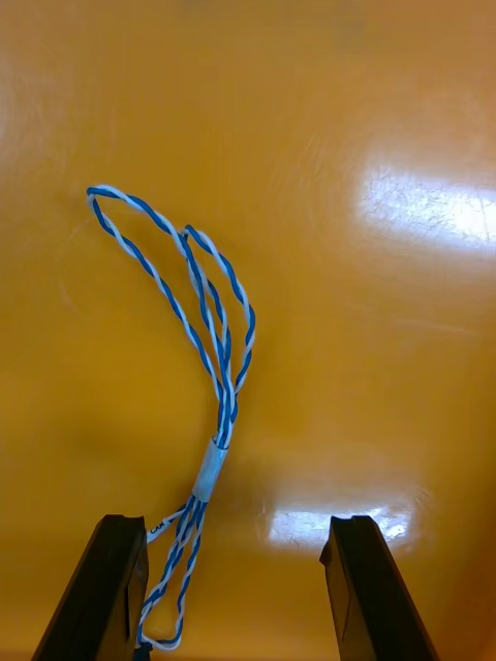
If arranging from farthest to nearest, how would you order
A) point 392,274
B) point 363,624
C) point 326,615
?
point 326,615, point 392,274, point 363,624

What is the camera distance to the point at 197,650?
143 mm

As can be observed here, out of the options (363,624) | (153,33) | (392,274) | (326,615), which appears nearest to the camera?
(363,624)

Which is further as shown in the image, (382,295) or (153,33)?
(382,295)

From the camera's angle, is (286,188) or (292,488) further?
(292,488)

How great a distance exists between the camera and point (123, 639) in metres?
0.08

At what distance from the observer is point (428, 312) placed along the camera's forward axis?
0.12 meters

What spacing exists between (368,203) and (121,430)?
0.305 ft

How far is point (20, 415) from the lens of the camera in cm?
11.4

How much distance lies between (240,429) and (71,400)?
49 mm

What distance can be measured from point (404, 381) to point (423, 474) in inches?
1.37

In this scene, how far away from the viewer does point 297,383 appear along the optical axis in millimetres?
119

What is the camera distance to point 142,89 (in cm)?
9.6

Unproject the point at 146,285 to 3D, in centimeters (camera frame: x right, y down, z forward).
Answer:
(-2.4, -1.2, 10.8)

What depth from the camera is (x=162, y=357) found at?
4.46 inches

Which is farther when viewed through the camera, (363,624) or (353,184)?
(353,184)

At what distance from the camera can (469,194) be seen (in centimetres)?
10.9

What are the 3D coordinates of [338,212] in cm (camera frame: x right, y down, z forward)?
(2.6, -3.1, 10.7)

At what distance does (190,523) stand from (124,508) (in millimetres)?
21

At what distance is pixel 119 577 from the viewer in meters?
0.08

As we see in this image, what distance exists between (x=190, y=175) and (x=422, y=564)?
0.15m

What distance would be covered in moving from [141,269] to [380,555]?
88 millimetres

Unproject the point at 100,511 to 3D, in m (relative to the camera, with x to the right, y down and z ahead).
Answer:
(-0.042, 0.056, 0.124)
